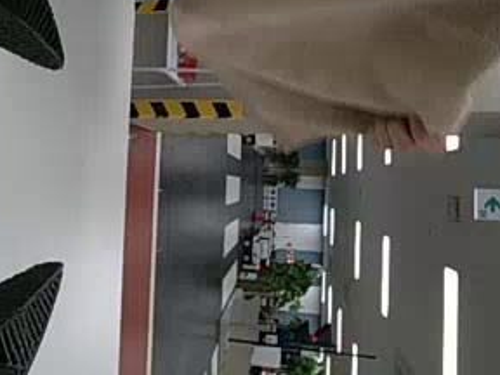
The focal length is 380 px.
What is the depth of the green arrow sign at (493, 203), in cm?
275.2
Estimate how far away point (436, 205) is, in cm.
416.6
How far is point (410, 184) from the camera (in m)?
5.10
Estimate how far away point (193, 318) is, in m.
4.61
